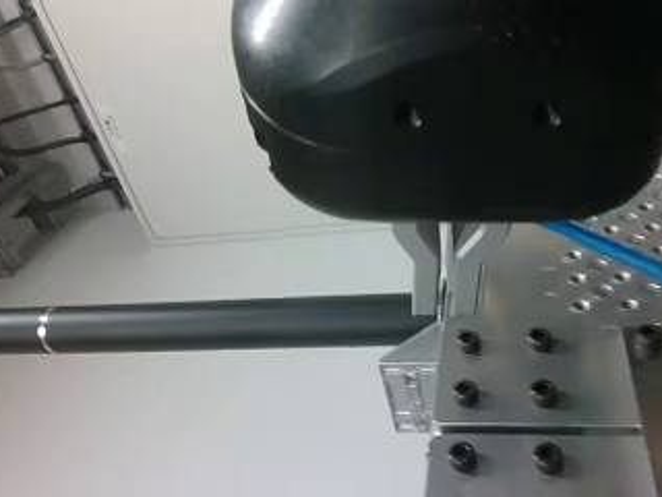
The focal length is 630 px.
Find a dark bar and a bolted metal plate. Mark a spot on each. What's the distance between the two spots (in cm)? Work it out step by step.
Dark bar: pixel (319, 322), depth ~ 35.8 cm
Bolted metal plate: pixel (605, 471), depth ~ 21.6 cm
Offset in the image plane ~ 12.2 cm
Depth offset = 35.8 - 21.6 = 14.2 cm
Distance = sqrt(offset in the image plane**2 + depth offset**2) = sqrt(12.2**2 + 14.2**2) = 18.7 cm
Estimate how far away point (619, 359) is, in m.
0.25
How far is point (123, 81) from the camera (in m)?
1.47
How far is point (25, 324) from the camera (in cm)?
39.5
